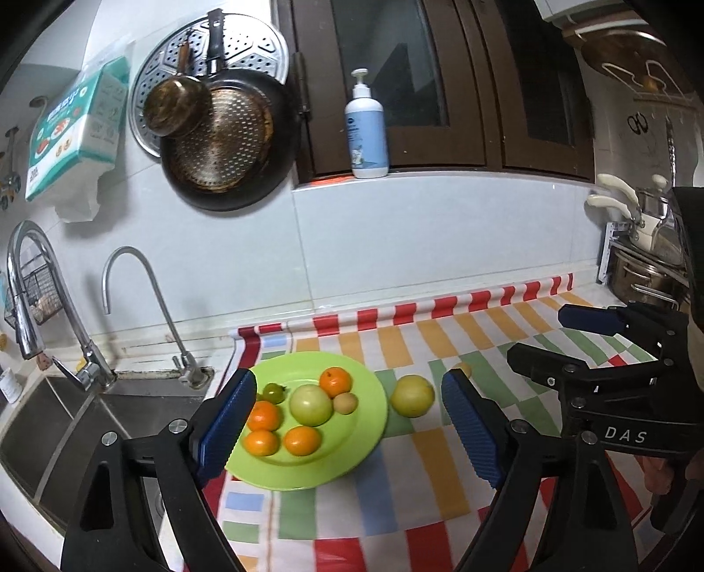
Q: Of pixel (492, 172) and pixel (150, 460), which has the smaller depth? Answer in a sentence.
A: In the comparison between pixel (492, 172) and pixel (150, 460), the closer to the camera is pixel (150, 460).
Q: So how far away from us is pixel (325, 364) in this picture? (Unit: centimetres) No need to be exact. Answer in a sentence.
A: From where the picture was taken, pixel (325, 364) is about 38 cm away.
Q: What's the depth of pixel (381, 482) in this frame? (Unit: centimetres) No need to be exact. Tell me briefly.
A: Judging by eye, pixel (381, 482) is 22 cm from the camera.
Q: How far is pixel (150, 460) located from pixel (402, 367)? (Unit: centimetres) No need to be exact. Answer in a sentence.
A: Measured point to point, pixel (150, 460) and pixel (402, 367) are 35 cm apart.
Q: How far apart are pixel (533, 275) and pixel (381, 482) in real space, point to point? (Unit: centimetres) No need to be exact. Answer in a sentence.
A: The vector from pixel (533, 275) to pixel (381, 482) has a length of 50 cm.
